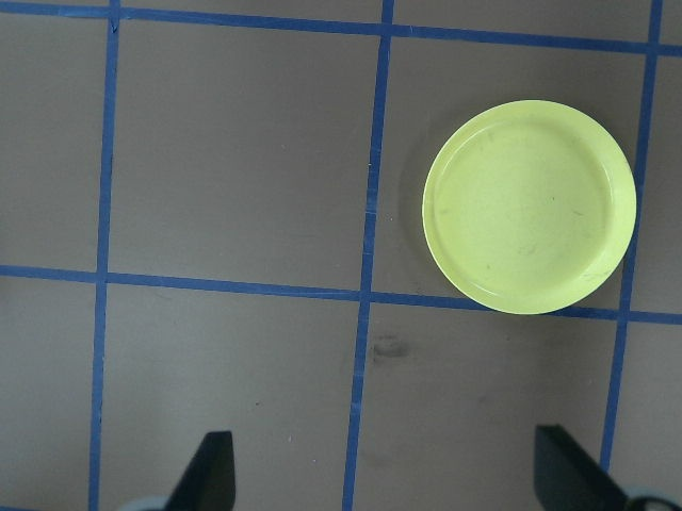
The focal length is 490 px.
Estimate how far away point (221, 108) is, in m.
0.442
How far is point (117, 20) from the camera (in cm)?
43.7
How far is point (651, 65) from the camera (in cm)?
43.4
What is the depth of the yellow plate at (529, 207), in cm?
42.2
